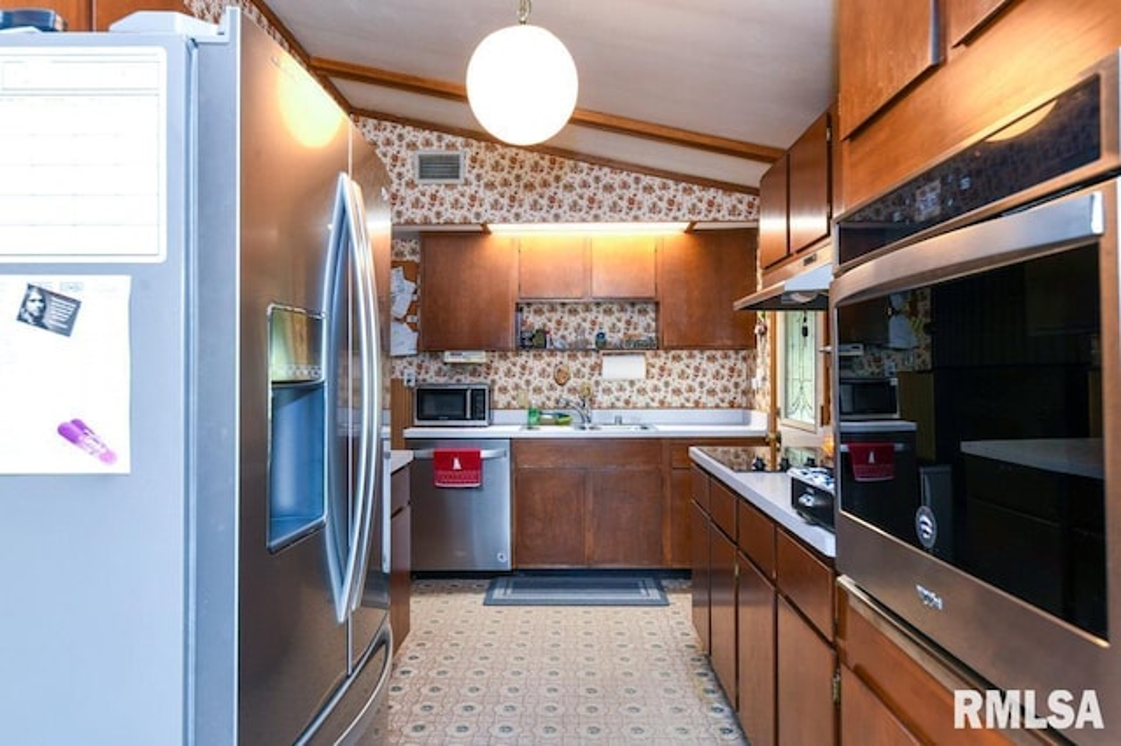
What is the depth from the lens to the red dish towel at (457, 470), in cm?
394.9
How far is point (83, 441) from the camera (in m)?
0.87
